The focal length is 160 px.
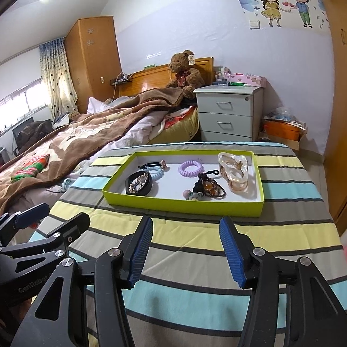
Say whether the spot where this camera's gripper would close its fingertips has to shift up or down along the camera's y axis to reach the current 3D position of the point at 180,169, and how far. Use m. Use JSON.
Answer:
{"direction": "up", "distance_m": 0.050}

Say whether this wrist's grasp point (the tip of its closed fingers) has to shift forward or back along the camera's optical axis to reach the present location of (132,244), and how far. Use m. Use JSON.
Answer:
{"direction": "back", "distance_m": 0.042}

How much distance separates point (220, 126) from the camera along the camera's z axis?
1.051 meters

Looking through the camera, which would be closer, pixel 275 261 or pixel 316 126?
pixel 275 261

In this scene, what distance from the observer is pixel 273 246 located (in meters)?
0.173

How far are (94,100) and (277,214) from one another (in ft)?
7.420

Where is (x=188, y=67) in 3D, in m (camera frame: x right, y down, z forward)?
(0.103, -0.848, 1.107)

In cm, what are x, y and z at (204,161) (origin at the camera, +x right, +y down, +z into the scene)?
(6.8, -2.8, 35.8)

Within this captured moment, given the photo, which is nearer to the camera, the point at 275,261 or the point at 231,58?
the point at 275,261

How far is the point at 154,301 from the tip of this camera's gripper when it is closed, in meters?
0.113

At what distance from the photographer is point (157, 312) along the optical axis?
13.5cm

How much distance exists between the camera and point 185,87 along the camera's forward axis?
1.097m

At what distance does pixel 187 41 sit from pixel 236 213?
1.718m

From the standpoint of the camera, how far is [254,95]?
83.6 centimetres

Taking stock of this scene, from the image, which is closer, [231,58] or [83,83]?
[231,58]

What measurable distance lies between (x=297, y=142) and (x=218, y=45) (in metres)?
1.072

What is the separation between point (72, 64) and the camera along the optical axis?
1.793 meters

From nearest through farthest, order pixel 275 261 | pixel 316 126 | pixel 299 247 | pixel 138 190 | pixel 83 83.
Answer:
1. pixel 275 261
2. pixel 299 247
3. pixel 138 190
4. pixel 316 126
5. pixel 83 83

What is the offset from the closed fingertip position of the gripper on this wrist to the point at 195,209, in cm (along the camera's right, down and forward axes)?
(2.4, 1.4, 11.3)

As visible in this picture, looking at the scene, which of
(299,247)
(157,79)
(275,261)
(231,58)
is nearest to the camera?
(275,261)

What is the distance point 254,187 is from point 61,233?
0.294 m

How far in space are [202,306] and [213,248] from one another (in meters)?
0.080

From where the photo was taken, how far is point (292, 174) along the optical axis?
0.911ft

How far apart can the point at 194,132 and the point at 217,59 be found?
78.5 centimetres

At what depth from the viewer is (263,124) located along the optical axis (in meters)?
1.072

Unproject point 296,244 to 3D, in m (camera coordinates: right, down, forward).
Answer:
(0.167, 0.097, 0.162)

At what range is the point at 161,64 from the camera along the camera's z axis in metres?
1.574
